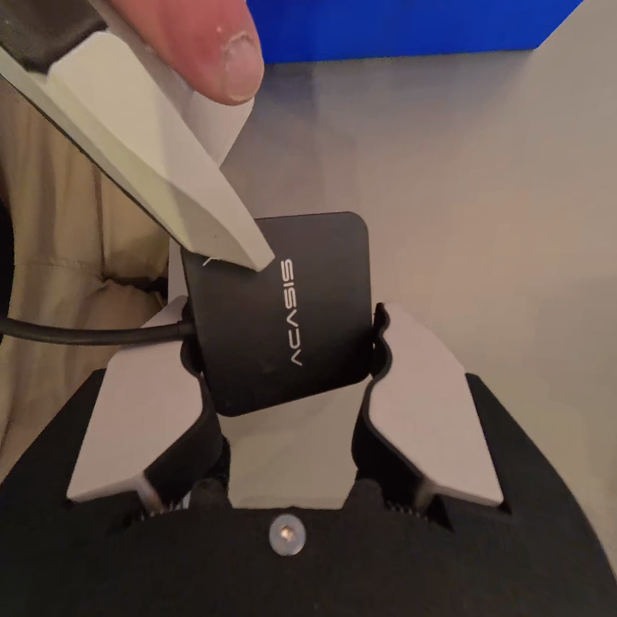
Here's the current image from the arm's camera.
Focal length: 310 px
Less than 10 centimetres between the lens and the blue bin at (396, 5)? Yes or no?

no

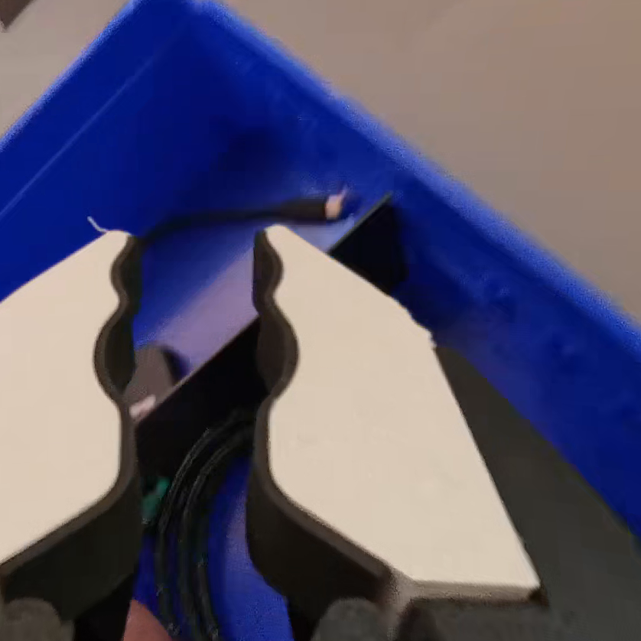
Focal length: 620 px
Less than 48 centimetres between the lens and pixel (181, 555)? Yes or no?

yes

